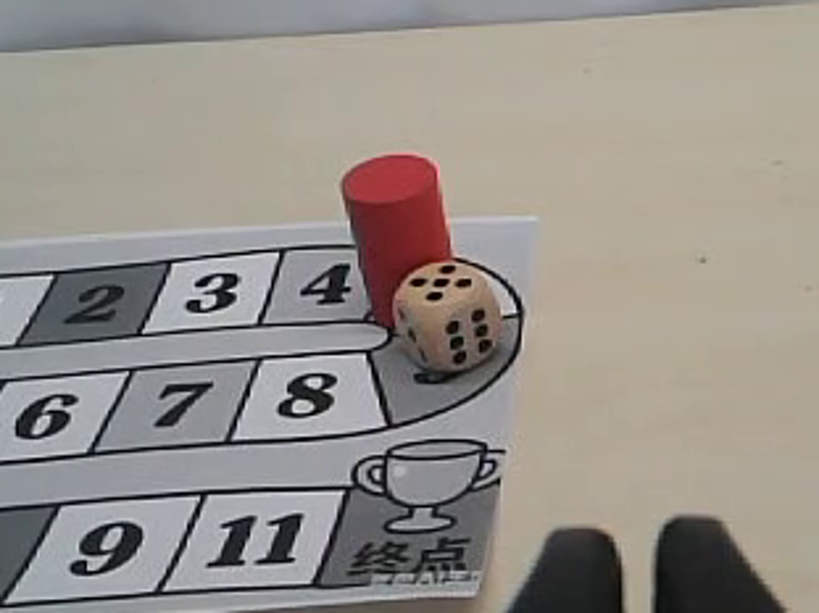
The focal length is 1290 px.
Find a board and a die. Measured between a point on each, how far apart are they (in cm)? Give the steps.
Board: at (169, 422), depth ≈ 44.3 cm
Die: at (443, 301), depth ≈ 43.4 cm
Gap in the image plane ≈ 10.3 cm
Depth gap = 44.3 − 43.4 = 0.9 cm
Total distance = √(gap in the image plane² + depth gap²) = √(10.3² + 0.9²) = 10.3 cm
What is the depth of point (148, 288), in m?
0.513
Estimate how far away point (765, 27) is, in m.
0.655
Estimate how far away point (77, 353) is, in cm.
48.1
